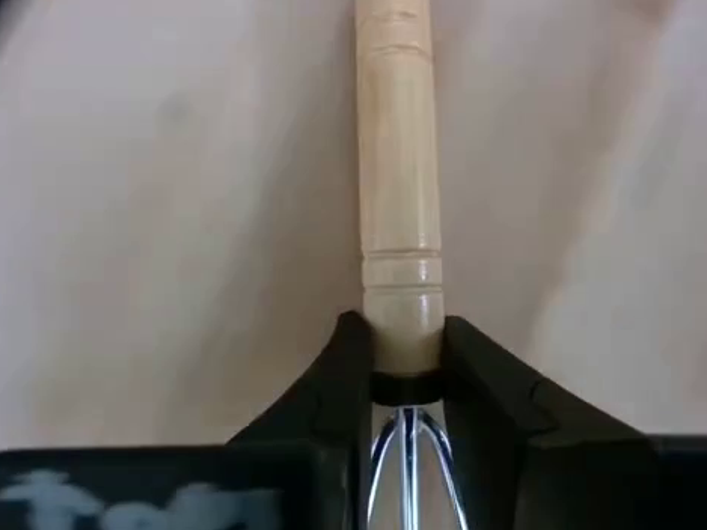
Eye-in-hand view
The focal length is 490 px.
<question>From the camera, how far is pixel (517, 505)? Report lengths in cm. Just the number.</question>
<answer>6.1</answer>
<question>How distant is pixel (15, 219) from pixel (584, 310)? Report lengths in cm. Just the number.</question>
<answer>12.4</answer>
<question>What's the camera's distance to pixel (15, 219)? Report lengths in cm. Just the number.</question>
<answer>10.3</answer>
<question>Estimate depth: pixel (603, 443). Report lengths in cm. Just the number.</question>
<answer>4.3</answer>
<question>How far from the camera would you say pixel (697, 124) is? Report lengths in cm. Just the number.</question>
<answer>11.3</answer>
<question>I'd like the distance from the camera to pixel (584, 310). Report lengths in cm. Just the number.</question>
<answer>10.9</answer>
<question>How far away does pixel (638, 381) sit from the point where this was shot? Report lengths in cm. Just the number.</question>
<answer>10.9</answer>
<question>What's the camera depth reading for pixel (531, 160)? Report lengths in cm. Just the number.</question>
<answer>11.0</answer>
